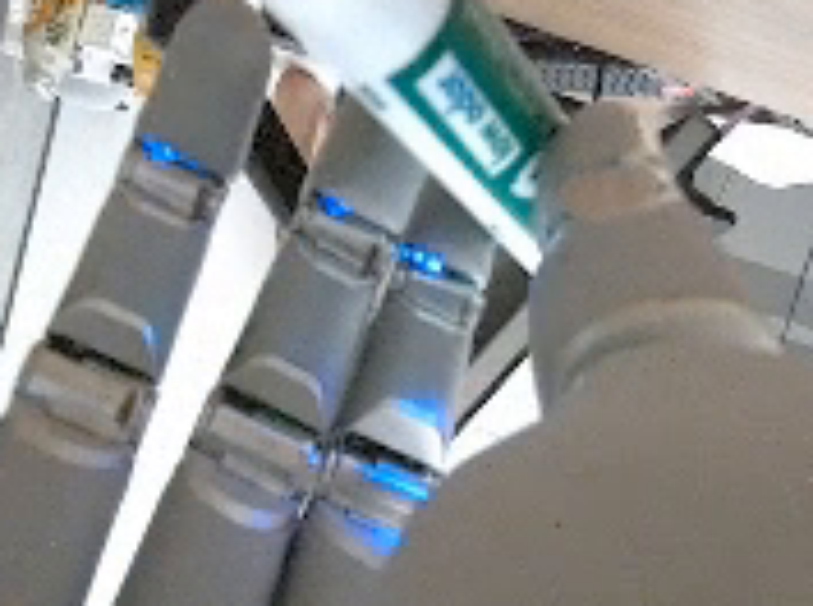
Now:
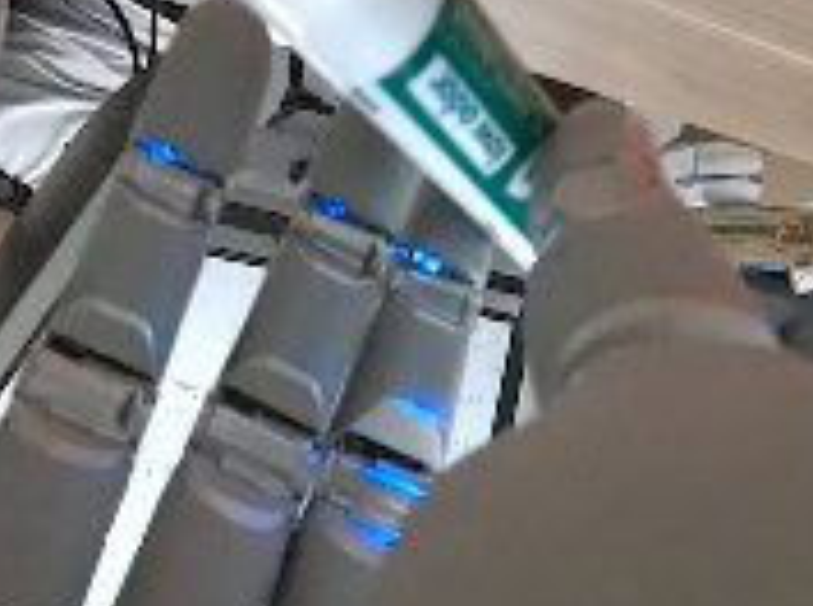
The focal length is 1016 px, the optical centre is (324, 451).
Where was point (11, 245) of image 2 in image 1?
hidden
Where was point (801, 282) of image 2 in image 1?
out of view
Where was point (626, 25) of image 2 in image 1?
out of view
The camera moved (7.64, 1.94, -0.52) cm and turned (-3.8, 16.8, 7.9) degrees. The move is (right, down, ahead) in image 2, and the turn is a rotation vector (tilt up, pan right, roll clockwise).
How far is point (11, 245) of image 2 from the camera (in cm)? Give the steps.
In image 1: hidden, so can't triangulate
Depth ≈ 78.1 cm
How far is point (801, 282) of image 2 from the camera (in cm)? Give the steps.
In image 1: out of view, so can't triangulate
Depth ≈ 202.3 cm
